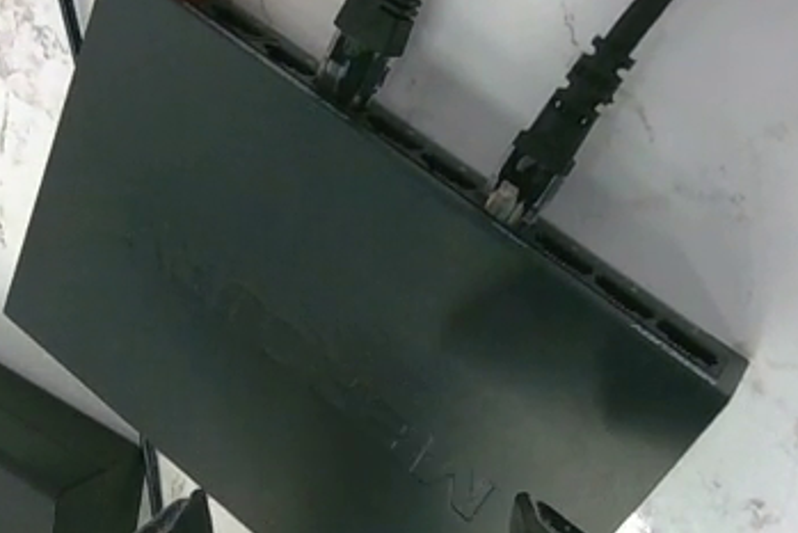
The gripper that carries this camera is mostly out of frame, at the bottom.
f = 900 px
fingertip plane to the small black power adapter seen at (x=3, y=486) ... 6 centimeters
the small black power adapter seen at (x=3, y=486) lateral side vs the fingertips ... left
